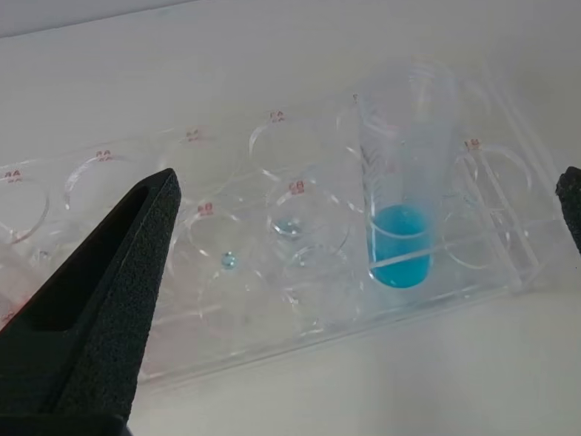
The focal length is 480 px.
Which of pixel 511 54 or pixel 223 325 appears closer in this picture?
pixel 223 325

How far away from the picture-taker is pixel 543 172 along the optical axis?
0.262 meters

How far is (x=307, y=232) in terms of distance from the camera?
25.7 cm

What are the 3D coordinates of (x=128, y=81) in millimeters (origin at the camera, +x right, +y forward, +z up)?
(-105, 320, 90)

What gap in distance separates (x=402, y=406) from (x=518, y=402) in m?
0.054

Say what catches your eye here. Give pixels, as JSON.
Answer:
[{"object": "clear tube rack", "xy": [281, 346]}]

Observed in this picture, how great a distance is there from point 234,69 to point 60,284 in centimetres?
25.8

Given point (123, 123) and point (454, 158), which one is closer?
point (454, 158)

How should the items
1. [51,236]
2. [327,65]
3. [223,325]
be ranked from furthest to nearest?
[327,65] > [51,236] > [223,325]

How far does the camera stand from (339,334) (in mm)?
236

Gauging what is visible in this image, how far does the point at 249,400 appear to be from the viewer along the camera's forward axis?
22.8 cm

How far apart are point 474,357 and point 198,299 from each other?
0.138 metres

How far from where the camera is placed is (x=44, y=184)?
0.290 m

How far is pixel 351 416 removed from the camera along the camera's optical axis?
22.0 cm

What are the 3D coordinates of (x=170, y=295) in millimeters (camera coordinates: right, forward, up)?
(-60, 250, -39)

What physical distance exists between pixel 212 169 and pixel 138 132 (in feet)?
0.183

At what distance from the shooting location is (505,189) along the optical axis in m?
0.260

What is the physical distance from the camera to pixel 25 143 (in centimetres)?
30.3
